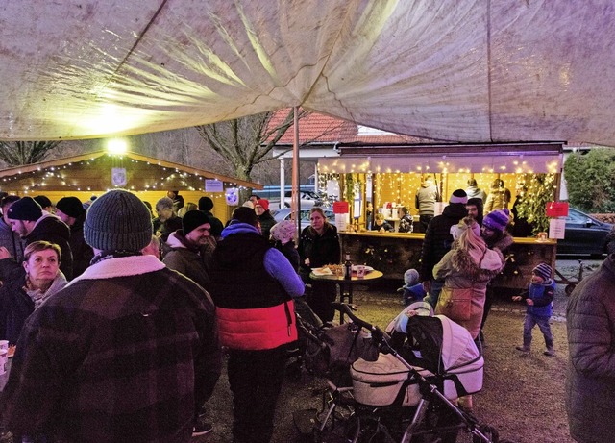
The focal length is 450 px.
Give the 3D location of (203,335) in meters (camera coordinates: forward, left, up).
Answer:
(1.92, 0.44, -0.49)

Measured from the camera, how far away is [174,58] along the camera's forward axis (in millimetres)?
2328

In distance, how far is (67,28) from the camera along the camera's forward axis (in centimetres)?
179

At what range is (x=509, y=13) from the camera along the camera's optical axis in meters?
2.51

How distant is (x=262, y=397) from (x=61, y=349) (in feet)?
7.13

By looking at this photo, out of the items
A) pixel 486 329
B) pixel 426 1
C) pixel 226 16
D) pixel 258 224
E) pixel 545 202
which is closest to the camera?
pixel 226 16

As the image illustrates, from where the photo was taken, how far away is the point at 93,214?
5.69 ft

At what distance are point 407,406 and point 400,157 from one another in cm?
716

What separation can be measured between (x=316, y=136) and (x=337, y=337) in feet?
42.4

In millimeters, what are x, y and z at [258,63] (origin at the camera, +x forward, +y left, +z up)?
(2746, 301, 958)

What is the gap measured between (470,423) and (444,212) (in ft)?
10.6

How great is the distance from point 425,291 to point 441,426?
3.17 meters

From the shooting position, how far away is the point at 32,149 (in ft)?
49.0

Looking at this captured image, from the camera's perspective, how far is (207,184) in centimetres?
1027

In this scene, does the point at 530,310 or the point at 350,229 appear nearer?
the point at 530,310

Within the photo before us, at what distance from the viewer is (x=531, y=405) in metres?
4.77

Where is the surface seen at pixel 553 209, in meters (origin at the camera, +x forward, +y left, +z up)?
(8.29, -4.52, 0.23)

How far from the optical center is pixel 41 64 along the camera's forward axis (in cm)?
205

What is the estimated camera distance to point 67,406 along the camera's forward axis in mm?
1583

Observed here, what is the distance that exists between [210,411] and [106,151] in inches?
279

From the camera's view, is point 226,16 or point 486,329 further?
point 486,329

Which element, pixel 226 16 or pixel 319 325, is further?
pixel 319 325

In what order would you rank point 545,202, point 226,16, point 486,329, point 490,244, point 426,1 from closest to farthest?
1. point 226,16
2. point 426,1
3. point 490,244
4. point 486,329
5. point 545,202
